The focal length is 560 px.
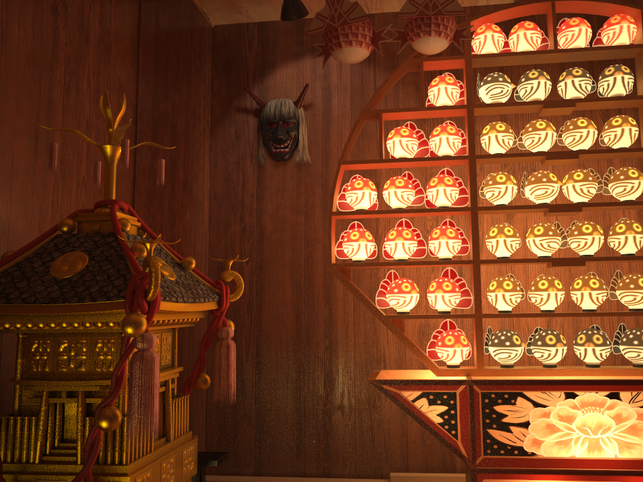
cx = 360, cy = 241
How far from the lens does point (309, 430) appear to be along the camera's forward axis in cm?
289

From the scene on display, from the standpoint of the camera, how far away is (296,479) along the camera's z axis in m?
2.80

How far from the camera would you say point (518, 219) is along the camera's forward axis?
114 inches

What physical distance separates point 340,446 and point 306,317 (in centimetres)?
69

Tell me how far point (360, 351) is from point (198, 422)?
91 cm

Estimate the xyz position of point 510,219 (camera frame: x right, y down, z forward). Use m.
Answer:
(0.79, -0.11, 2.90)

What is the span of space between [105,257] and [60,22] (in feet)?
3.19

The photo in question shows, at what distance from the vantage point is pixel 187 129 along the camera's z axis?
2824 mm

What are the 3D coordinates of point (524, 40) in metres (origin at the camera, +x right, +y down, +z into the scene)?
(0.70, -0.85, 2.36)

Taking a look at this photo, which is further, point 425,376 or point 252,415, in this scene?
point 252,415

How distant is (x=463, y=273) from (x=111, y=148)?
1880 millimetres

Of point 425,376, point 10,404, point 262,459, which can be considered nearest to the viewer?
point 10,404

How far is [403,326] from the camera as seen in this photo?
232 centimetres

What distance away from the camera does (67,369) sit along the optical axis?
1.36 meters

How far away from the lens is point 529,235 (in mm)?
2280

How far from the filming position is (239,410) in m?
2.94

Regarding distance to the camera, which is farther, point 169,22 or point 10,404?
point 169,22

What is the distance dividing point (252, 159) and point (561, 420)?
204 cm

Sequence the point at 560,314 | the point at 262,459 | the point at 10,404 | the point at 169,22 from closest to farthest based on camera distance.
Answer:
the point at 10,404, the point at 560,314, the point at 169,22, the point at 262,459

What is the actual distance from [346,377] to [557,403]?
117cm

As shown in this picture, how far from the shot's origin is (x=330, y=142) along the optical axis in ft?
10.0

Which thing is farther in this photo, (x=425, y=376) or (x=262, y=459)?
(x=262, y=459)

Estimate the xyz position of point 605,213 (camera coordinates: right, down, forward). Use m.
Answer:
(1.26, -0.14, 2.84)
